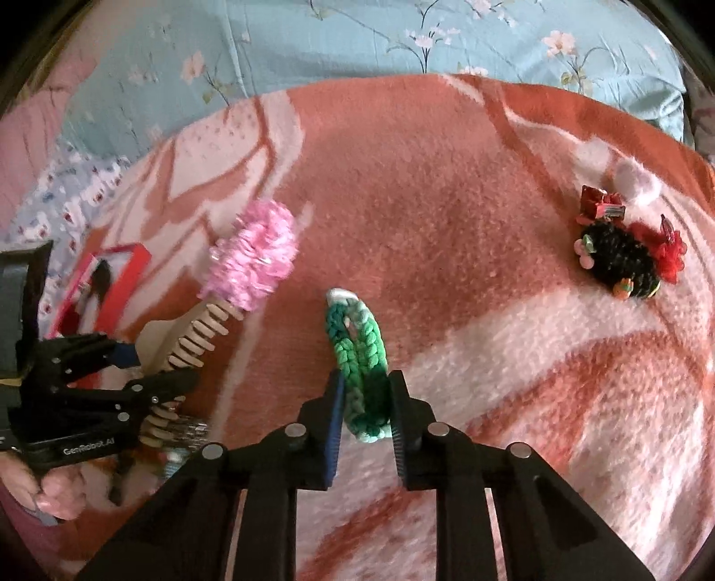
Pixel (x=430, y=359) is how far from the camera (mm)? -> approximately 137 mm
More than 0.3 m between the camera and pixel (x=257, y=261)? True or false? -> false
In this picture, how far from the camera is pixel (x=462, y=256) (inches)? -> approximately 6 in
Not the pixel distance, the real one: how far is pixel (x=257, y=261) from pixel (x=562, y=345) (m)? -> approximately 0.20 m
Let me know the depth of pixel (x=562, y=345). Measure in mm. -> approximately 118 mm
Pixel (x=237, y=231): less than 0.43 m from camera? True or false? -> true
